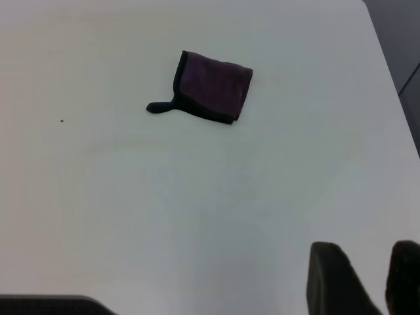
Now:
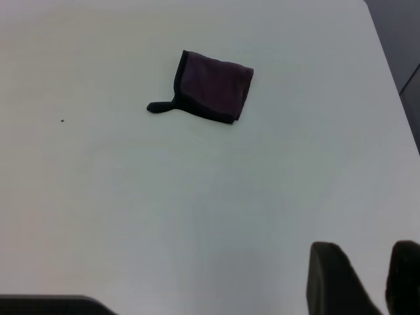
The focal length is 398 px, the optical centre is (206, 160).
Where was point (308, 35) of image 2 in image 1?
[307, 35]
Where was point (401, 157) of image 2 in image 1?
[400, 157]
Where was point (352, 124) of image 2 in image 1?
[351, 124]
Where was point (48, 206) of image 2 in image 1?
[47, 206]
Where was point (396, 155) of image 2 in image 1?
[395, 155]
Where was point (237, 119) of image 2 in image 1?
[236, 119]
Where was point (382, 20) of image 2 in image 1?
[382, 20]
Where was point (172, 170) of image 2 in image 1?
[171, 170]
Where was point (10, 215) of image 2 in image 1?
[10, 215]
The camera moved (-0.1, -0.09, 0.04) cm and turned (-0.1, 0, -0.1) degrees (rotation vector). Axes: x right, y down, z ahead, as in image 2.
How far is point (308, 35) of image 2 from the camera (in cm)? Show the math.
Same point in image 1: (307, 35)
Lens distortion: small
With the camera's turn undone = (307, 35) rotated by (0.1, 0, 0.1) degrees = (307, 34)
Disparity in x = 307 - 308 = -1 px, too small to triangulate
Depth ≈ 70.8 cm
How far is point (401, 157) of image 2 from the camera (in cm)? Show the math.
Same point in image 1: (400, 157)
Lens distortion: small
With the camera's turn undone = (400, 157) rotated by (0.1, 0, 0.1) degrees = (400, 157)
Disparity in x = 400 - 401 = -1 px, too small to triangulate
Depth ≈ 58.8 cm
